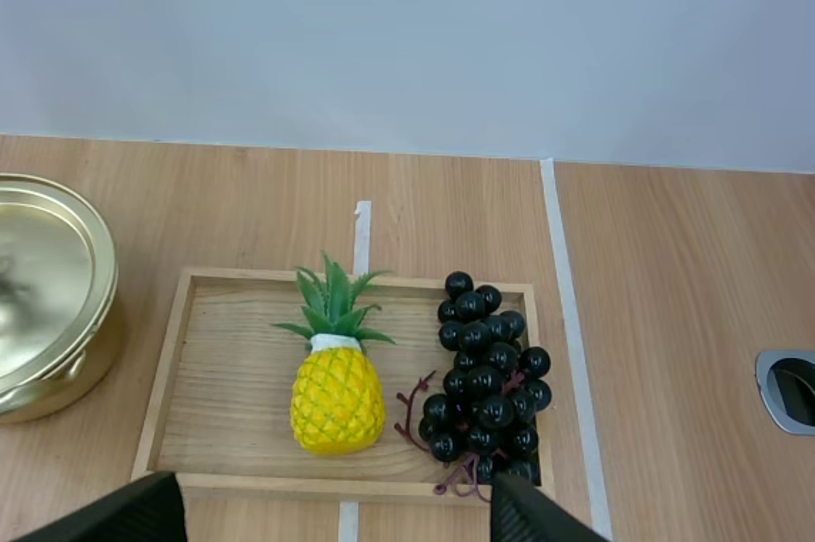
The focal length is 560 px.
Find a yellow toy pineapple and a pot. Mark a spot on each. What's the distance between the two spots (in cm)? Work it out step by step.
Yellow toy pineapple: at (334, 398), depth ≈ 32.0 cm
Pot: at (10, 291), depth ≈ 32.9 cm
Offset in the image plane ≈ 20.6 cm
Depth offset = 32.9 - 32.0 = 0.9 cm
Total distance = √(offset in the image plane² + depth offset²) = √(20.6² + 0.9²) = 20.6 cm
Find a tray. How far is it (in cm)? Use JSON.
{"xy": [217, 412], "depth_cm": 37.3}
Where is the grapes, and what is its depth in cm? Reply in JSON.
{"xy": [488, 377], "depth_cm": 33.1}
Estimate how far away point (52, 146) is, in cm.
48.3
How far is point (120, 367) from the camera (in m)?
0.394
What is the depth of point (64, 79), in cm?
43.5
